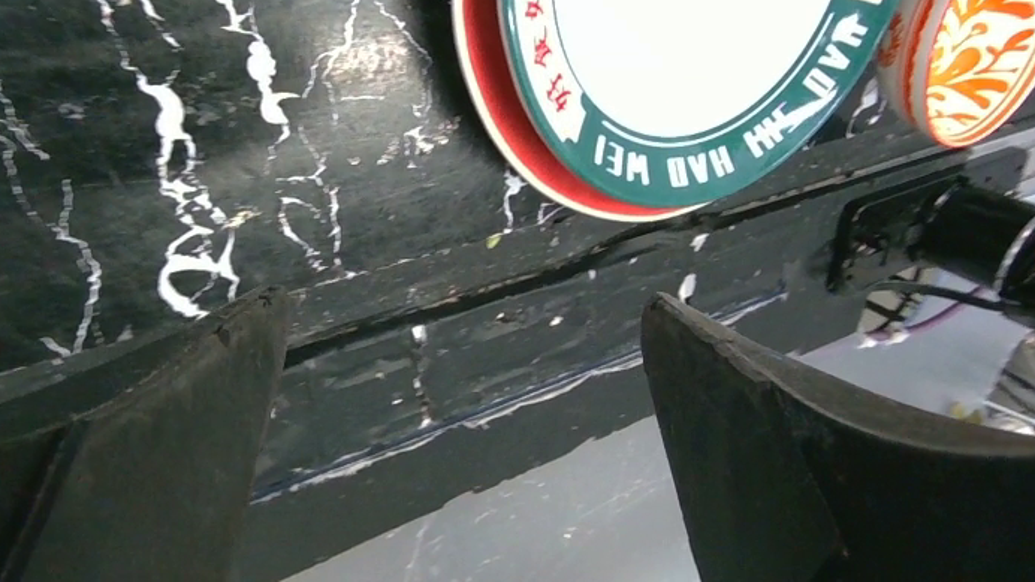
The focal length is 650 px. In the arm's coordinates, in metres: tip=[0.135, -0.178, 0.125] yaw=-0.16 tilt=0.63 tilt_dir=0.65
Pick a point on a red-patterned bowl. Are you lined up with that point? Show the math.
Red-patterned bowl: pixel (969, 44)
Where the gripper would land, going straight down: (326, 160)
Gap right in the picture: about 0.357 m
Gap up in the picture: about 0.024 m
Picture right, in the arm's axes = (cos(yaw), sin(yaw)) = (cos(-0.16), sin(-0.16)) = (0.987, -0.159)
Picture up, in the arm's axes = (-sin(yaw), cos(yaw)) = (0.159, 0.987)
Move = gap right * picture right + gap up * picture up = 0.357 * (0.987, -0.159) + 0.024 * (0.159, 0.987) = (0.356, -0.033) m
Goal = tip + move = (0.135, -0.178) + (0.356, -0.033) = (0.491, -0.211) m
Length of the move = sqrt(0.356^2 + (-0.033)^2) = 0.358 m
Lined up (within 0.02 m)? 0.358 >= 0.02, so no
